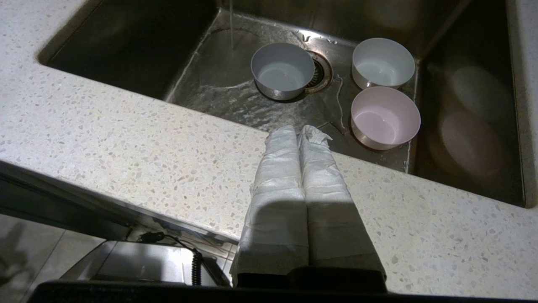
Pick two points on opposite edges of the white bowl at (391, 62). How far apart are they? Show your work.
Actual size ≈ 12.3 cm
Edge pixels: (351, 64), (415, 62)
Size in pixels = sqrt((415 - 351)^2 + (64 - 62)^2) = 64 px
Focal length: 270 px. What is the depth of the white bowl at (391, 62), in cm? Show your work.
Depth = focal length * actual size / size in pixels = 270 * 12.3 / 64 = 51.9 cm
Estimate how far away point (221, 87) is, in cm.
53.8
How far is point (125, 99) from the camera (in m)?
0.251
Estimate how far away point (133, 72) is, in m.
0.412
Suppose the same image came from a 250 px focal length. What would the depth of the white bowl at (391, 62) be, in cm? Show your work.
Depth = focal length * actual size / size in pixels = 250 * 12.3 / 64 = 48.0 cm
